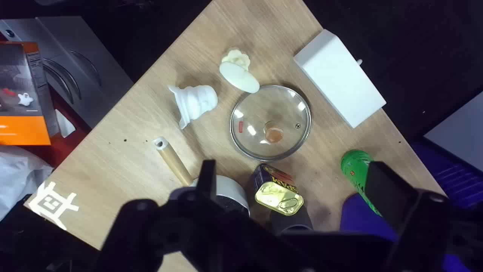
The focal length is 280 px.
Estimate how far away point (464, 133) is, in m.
1.315
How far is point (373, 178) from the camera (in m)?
0.153
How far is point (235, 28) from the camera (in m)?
0.494
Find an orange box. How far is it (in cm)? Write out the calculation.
Position in the image: (24, 131)
Opposite edges: (26, 42), (26, 144)
Apparent size = 144 - 42 = 102 px
Actual size ≈ 24.6 cm
Distance = focal length * actual size / apparent size = 280 * 24.6 / 102 = 67.5 cm
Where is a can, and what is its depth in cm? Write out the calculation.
Position in the image: (277, 195)
Opposite edges: (268, 208), (285, 173)
Apparent size = sqrt((285 - 268)^2 + (208 - 173)^2) = 39 px
Actual size ≈ 8.5 cm
Distance = focal length * actual size / apparent size = 280 * 8.5 / 39 = 61.0 cm
